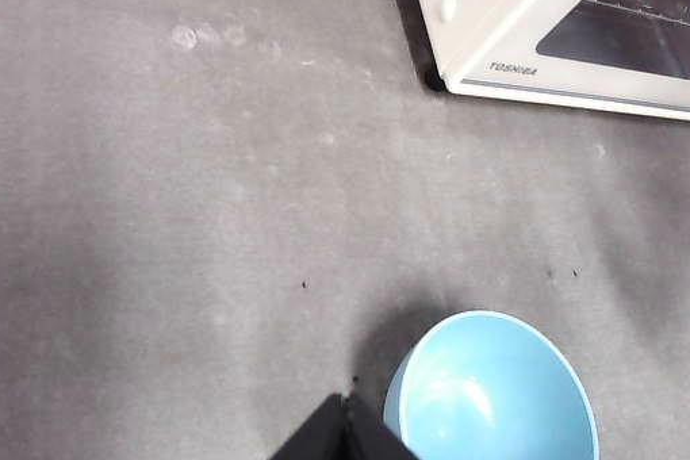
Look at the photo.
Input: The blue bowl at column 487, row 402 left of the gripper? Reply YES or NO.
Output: NO
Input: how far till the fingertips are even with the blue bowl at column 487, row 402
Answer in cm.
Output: Roughly 20.9 cm ahead of the tips.
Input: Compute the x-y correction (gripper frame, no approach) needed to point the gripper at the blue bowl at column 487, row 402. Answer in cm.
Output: Shift 8.4 cm right and 11.7 cm down.
